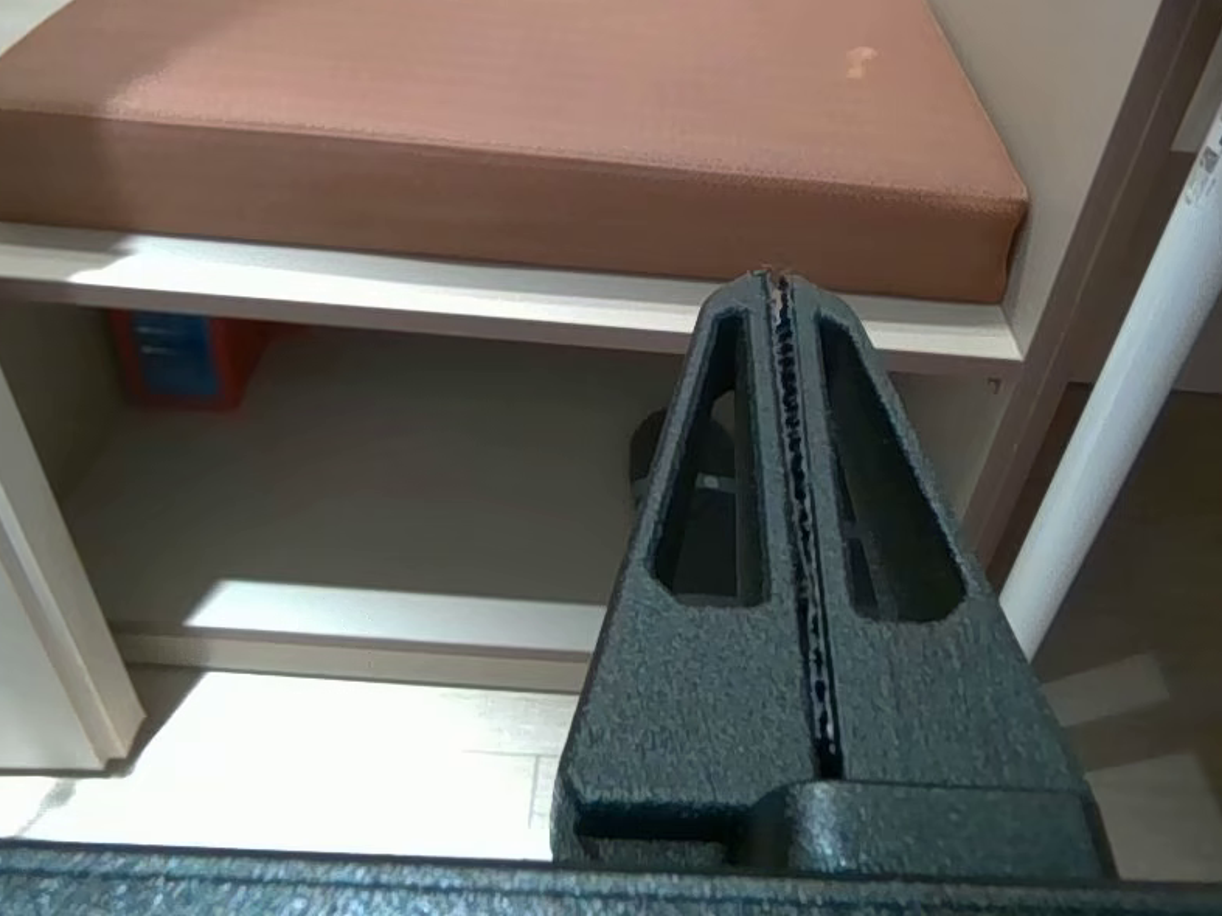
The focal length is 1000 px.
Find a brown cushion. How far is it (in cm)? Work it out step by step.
Location: (365, 83)
Opposite edges: (6, 53), (995, 136)
Size in pixels = √((995 − 6)² + (136 − 53)²) = 992 px
Real size ≈ 64.9 cm
Depth = focal length × real size ÷ size in pixels = 1000 × 64.9 ÷ 992 = 65.4 cm
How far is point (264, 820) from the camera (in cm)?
77.9
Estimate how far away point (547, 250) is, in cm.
65.3
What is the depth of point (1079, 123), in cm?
57.2
